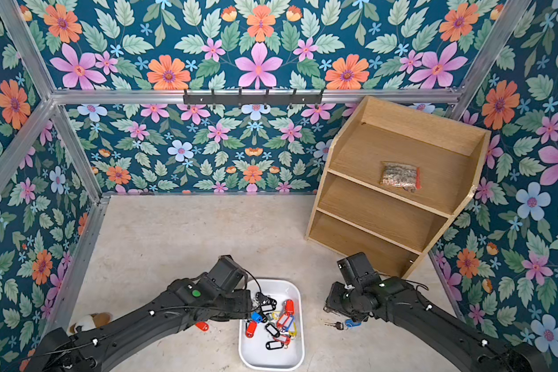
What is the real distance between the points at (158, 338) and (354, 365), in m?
0.561
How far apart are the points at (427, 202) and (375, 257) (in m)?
0.305
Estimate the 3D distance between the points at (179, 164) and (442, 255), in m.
0.941
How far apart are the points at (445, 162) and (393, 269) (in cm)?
34.2
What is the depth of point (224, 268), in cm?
64.0
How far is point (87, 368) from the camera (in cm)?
42.1
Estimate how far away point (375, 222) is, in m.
0.926
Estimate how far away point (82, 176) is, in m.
1.172
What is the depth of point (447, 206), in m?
0.764
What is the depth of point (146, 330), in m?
0.501
